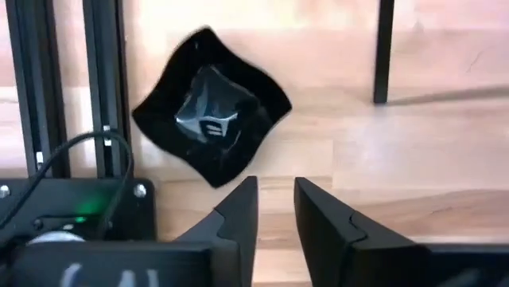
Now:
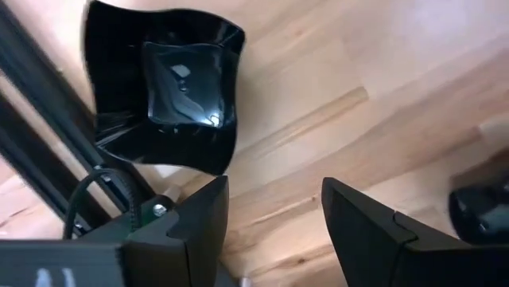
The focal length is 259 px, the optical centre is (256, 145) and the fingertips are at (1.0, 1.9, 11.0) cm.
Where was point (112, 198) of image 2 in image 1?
[98, 161]
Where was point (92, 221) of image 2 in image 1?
[59, 170]
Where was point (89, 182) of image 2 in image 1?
[88, 136]
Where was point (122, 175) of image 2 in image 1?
[126, 146]
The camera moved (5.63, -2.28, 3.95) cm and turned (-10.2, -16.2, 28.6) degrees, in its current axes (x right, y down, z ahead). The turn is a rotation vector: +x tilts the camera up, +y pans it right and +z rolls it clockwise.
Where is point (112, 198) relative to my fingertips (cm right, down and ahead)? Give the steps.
Same point in image 1: (98, 161)
Lens distortion: small
Without the rotation = (98, 161) rotated by (10.2, 16.2, -28.6) degrees = (197, 165)
Parallax in x = 197 - 112 = 85 px
Pixels from centre = 197 - 256 = -59 px
Depth = (focal length * move right - pixels from centre * move ahead) / parallax = (259 * 5.63 - (-59) * 3.95) / 85 = (1458.17 - (-233.05)) / 85 = 1691.22 / 85 = 19.9 cm
Right of the camera = (x - centre x) * depth / focal length = (112 - 256) * 19.9 / 259 = -11.1 cm
Down from the camera = (y - centre y) * depth / focal length = (198 - 145) * 19.9 / 259 = 4.1 cm
From the fingertips = (right, down, depth) - fingertips = (-11.1, 4.1, 19.9) - (1.0, 1.9, 11.0) = (-12.1, 2.2, 8.9) cm
Between the fingers? no
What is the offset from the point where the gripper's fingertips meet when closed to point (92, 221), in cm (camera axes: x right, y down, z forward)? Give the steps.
Same point in image 1: (59, 170)
Lens distortion: small
Without the rotation = (59, 170) rotated by (10.2, 16.2, -28.6) degrees = (176, 185)
Parallax in x = 176 - 92 = 84 px
Pixels from centre = 176 - 256 = -80 px
Depth = (focal length * move right - pixels from centre * move ahead) / parallax = (259 * 5.63 - (-80) * 3.95) / 84 = (1458.17 - (-316)) / 84 = 1774.17 / 84 = 21.1 cm
Right of the camera ~ -13.5 cm
Down from the camera ~ 6.3 cm
From the fingertips = (right, down, depth) - fingertips = (-13.5, 6.3, 21.1) - (1.0, 1.9, 11.0) = (-14.5, 4.4, 10.1) cm
Between the fingers? no
